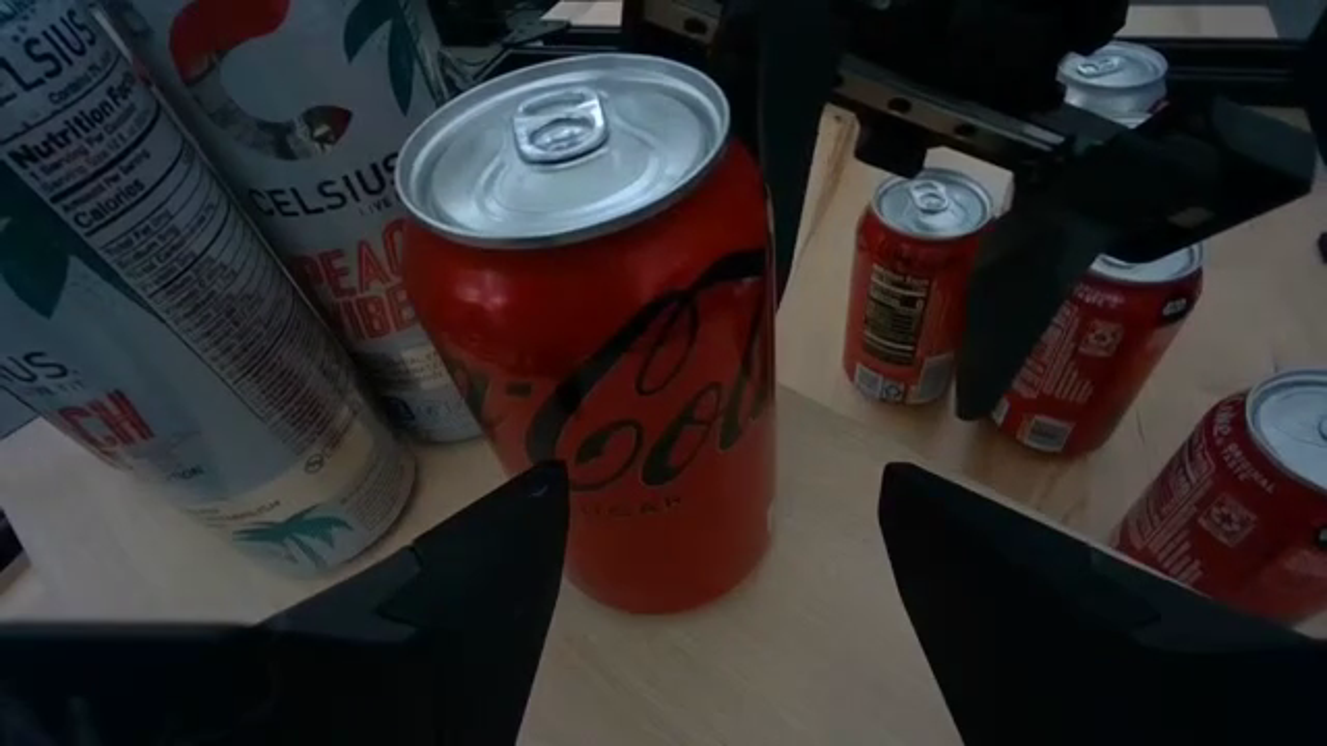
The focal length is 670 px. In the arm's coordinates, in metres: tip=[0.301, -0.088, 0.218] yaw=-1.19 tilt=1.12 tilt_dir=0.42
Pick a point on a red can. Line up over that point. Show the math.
Red can: pixel (583, 189)
Where the gripper would land: (735, 678)
Offset right in the picture ≈ -0.019 m
Offset up in the picture ≈ 0.026 m
Picture right, in the arm's axes = (cos(yaw), sin(yaw)) = (cos(-1.19), sin(-1.19)) = (0.372, -0.928)
Picture up, in the arm's axes = (-sin(yaw), cos(yaw)) = (0.928, 0.372)
Move = offset right × picture right + offset up × picture up = -0.019 × (0.372, -0.928) + 0.026 × (0.928, 0.372) = (0.017, 0.027) m
Target = tip + move = (0.301, -0.088) + (0.017, 0.027) = (0.318, -0.061) m
Distance to move = √(0.017² + 0.027²) = 0.032 m
Lined up to begin with (within 0.02 m)? 0.032 ≥ 0.02, so no
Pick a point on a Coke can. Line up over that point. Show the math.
Coke can: pixel (923, 220)
Where the gripper would land: (735, 678)
Offset right in the picture ≈ 0.100 m
Offset up in the picture ≈ 0.203 m
Picture right, in the arm's axes = (cos(yaw), sin(yaw)) = (cos(-1.19), sin(-1.19)) = (0.372, -0.928)
Picture up, in the arm's axes = (-sin(yaw), cos(yaw)) = (0.928, 0.372)
Move = offset right × picture right + offset up × picture up = 0.100 × (0.372, -0.928) + 0.203 × (0.928, 0.372) = (0.226, -0.017) m
Target = tip + move = (0.301, -0.088) + (0.226, -0.017) = (0.527, -0.105) m
Distance to move = √(0.226² + (-0.017)²) = 0.227 m
Lined up to begin with (within 0.02 m)? 0.227 ≥ 0.02, so no
